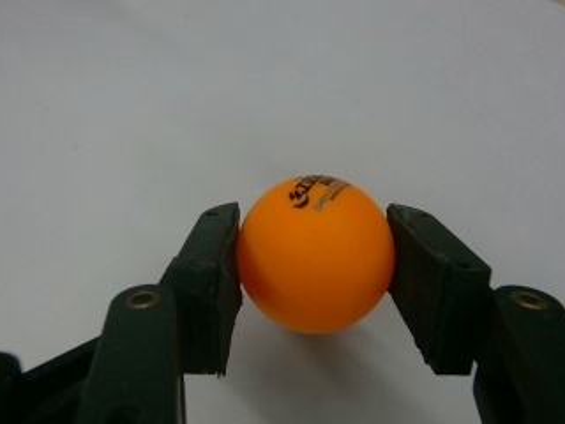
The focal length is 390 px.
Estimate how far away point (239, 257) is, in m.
0.086
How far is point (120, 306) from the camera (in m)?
0.065
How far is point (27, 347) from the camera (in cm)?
12.7
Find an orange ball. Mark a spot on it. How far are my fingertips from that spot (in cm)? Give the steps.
Where the fingertips would meet: at (312, 233), depth ≈ 11.2 cm
Orange ball: at (315, 248), depth ≈ 7.6 cm
Forward = object depth - fingertip depth = 7.6 - 11.2 = -3.6 cm
Right of the fingertips ≈ -0.2 cm
Down from the fingertips ≈ 0.1 cm
Distance = √(forward² + right² + down²) = √((-3.6)² + (-0.2)² + 0.1²) = 3.6 cm
